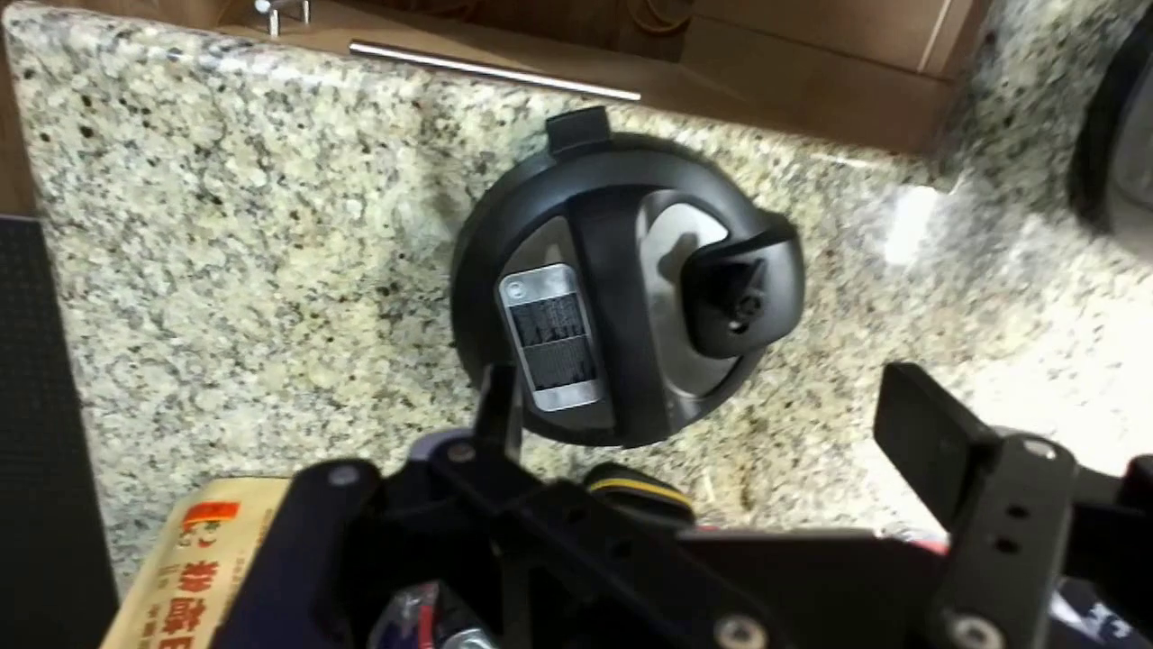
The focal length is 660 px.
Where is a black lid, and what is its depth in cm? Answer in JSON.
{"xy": [631, 315], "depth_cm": 36.5}
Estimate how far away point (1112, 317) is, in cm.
54.1
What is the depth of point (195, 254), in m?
0.409
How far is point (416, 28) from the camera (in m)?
1.023
